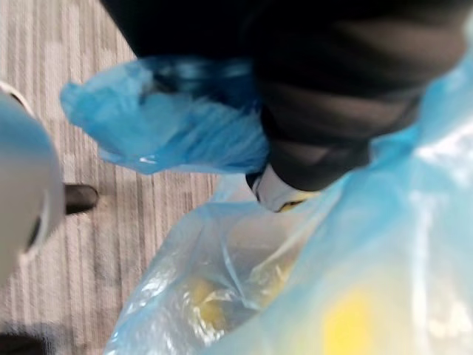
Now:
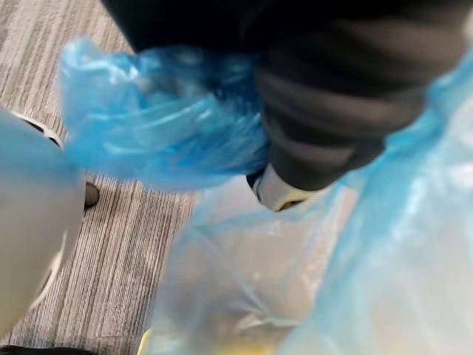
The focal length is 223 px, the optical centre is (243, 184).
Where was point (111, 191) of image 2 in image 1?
[134, 178]
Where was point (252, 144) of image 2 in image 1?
moved
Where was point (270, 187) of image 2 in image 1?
on the gripper
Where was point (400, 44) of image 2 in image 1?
on the gripper
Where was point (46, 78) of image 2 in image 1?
[35, 79]
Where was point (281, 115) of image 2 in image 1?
on the gripper
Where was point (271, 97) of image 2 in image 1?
on the gripper
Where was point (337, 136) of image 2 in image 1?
on the gripper
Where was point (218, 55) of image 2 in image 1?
on the gripper
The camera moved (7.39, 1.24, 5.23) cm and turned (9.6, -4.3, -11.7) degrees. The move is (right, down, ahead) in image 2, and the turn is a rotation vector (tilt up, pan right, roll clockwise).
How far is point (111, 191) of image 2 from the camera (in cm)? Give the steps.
Match in image 1: (134, 178)
Lens distortion: small
Without the rotation = (134, 178) rotated by (-9.6, 4.3, 11.7) degrees = (153, 195)
Parallax in x = 153 - 111 = 42 px
Pixels from centre = 153 - 243 = -90 px
Depth = (focal length * move right - pixels from centre * move ahead) / parallax = (223 * 7.39 - (-90) * 5.23) / 42 = (1647.97 - (-470.7)) / 42 = 2118.67 / 42 = 50.4 cm
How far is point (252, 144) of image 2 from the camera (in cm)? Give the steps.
Match in image 1: it moved, so can't triangulate
Depth by eye ≈ 8.7 cm
